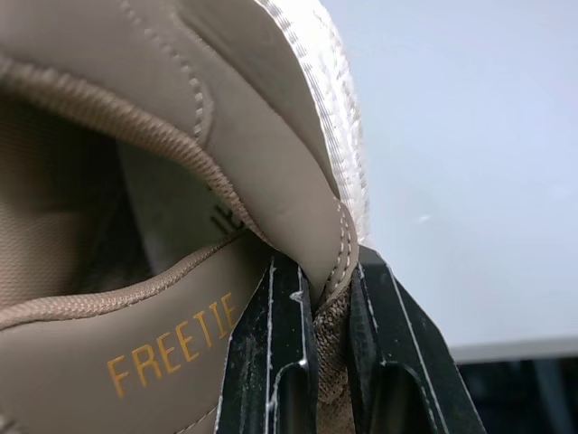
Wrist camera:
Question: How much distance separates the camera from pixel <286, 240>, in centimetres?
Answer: 7.6 centimetres.

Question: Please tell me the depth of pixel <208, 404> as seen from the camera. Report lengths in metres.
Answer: Around 0.083 metres.

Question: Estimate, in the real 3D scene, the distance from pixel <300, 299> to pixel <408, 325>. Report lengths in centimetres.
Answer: I'd say 2.1 centimetres.

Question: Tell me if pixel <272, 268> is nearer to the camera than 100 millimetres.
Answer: yes

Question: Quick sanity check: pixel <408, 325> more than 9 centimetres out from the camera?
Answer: no

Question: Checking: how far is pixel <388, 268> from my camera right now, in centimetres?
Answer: That's 7.7 centimetres.

